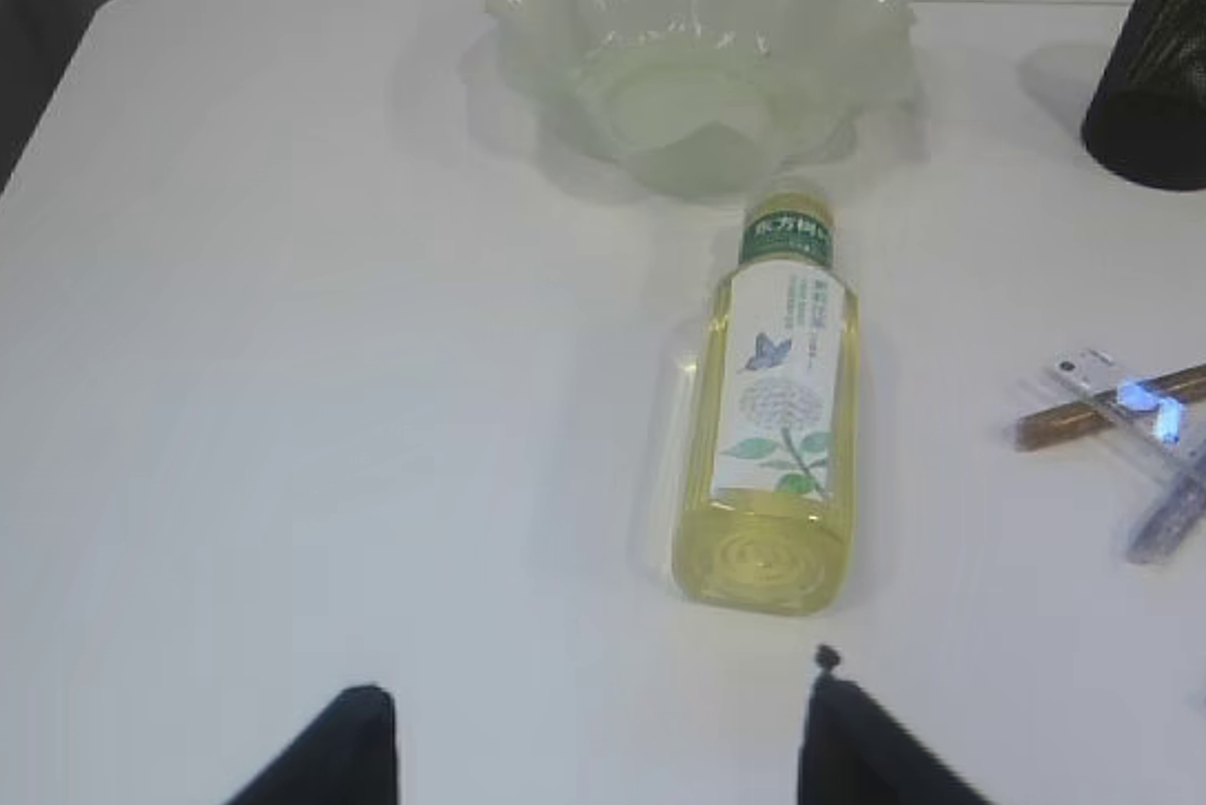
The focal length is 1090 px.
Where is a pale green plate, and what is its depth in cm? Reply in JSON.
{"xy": [695, 69], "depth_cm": 61.9}
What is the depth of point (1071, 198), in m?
0.56
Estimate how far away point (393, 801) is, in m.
0.12
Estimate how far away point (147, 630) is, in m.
0.40
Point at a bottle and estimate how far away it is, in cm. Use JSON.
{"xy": [765, 406], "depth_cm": 38.4}
